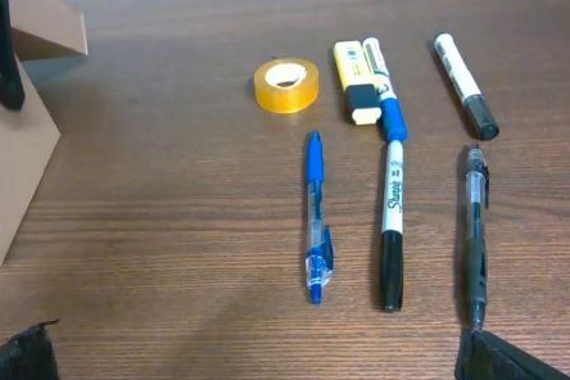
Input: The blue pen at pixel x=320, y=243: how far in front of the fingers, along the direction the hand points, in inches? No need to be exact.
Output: around 6 inches
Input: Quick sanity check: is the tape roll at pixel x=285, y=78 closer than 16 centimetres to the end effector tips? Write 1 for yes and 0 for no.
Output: 0
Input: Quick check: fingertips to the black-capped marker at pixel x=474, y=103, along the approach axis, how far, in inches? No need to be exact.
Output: around 10 inches
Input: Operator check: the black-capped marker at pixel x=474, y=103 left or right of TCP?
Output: right
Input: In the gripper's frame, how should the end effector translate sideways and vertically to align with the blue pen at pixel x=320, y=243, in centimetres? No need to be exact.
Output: right 3 centimetres / down 6 centimetres
